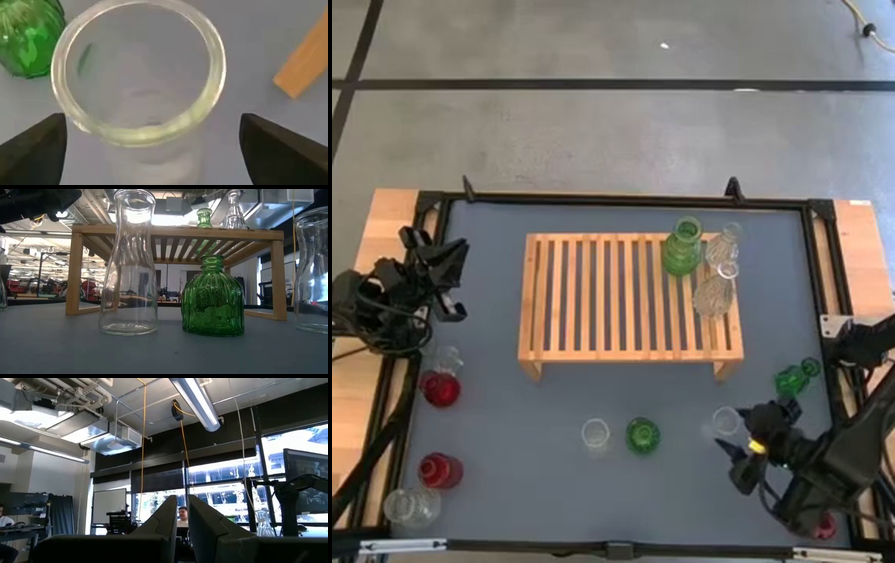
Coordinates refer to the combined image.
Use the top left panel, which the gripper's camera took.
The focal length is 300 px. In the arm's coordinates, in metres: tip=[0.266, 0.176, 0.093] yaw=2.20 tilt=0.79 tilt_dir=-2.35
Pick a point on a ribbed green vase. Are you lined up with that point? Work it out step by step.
Ribbed green vase: pixel (17, 9)
Going straight down, the gripper lands at: (170, 163)
Gap right in the image ≈ -0.097 m
Gap up in the image ≈ 0.096 m
Image right, in the arm's axes = (cos(yaw), sin(yaw)) = (cos(2.20), sin(2.20)) = (-0.589, 0.808)
Image up, in the arm's axes = (-sin(yaw), cos(yaw)) = (-0.808, -0.589)
Move = gap right × image right + gap up × image up = -0.097 × (-0.589, 0.808) + 0.096 × (-0.808, -0.589) = (-0.020, -0.135) m
Target = tip + move = (0.266, 0.176) + (-0.020, -0.135) = (0.246, 0.041) m
Distance to move = √((-0.020)² + (-0.135)²) = 0.136 m
Lined up (within 0.02 m)? 0.136 ≥ 0.02, so no
